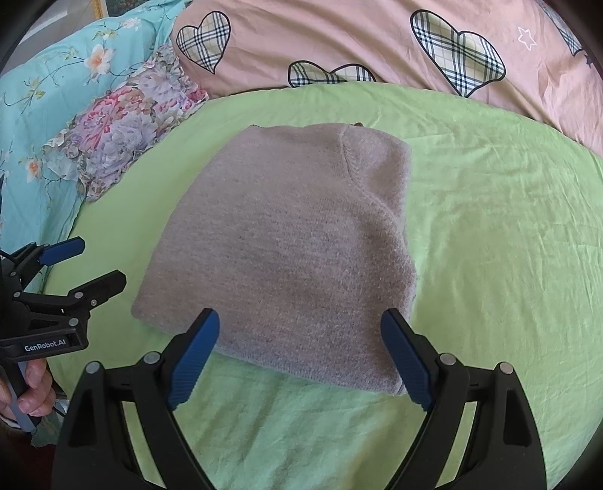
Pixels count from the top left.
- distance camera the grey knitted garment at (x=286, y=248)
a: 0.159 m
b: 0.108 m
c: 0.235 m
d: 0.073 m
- a: 0.159 m
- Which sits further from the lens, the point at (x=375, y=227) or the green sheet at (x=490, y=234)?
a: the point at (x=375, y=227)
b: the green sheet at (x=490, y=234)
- b: the green sheet at (x=490, y=234)
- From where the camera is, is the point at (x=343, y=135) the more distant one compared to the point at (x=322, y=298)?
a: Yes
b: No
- a: Yes
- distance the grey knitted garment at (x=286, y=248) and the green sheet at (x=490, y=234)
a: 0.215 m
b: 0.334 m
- a: 0.215 m
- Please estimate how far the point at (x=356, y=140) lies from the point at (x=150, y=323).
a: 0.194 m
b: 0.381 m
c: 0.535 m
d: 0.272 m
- d: 0.272 m
